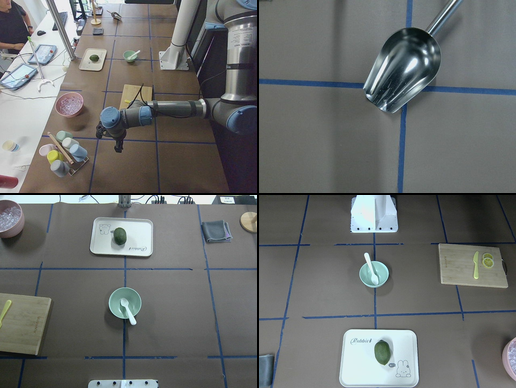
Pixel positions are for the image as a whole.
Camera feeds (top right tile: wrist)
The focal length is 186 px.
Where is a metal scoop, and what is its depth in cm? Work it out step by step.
Position in the image: (402, 82)
Edges: (388, 38), (439, 64)
Apparent span = √((439 − 388)² + (64 − 38)²) = 57 px
Real span ≈ 9.2 cm
Distance = focal length × real span ÷ apparent span = 186 × 9.2 ÷ 57 = 30.0 cm
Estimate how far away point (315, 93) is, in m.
0.347
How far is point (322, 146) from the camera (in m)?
0.346
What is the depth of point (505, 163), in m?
0.326
